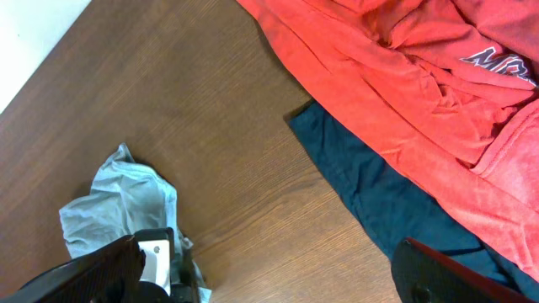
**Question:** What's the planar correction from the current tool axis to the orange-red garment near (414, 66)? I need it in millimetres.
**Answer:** right by 147mm and up by 35mm

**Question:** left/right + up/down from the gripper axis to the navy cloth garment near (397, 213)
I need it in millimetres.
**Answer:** right by 152mm and down by 127mm

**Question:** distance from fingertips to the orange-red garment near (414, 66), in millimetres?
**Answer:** 261mm

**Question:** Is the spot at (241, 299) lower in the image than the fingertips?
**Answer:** yes

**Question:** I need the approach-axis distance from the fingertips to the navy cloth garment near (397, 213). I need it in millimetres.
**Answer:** 188mm

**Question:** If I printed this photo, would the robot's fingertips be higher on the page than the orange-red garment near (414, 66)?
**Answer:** no

